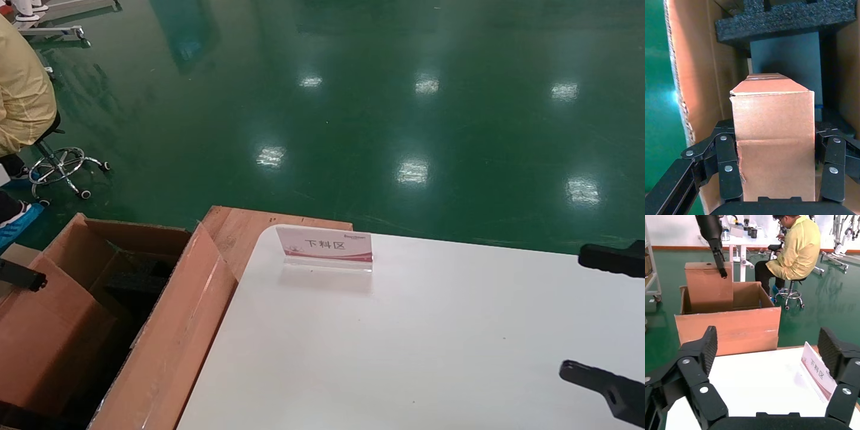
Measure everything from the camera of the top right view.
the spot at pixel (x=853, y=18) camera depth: 34.7 cm
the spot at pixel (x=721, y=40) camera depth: 40.9 cm
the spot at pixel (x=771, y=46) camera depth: 48.3 cm
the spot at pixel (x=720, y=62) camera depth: 42.9 cm
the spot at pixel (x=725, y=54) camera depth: 46.6 cm
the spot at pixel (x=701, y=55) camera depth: 34.7 cm
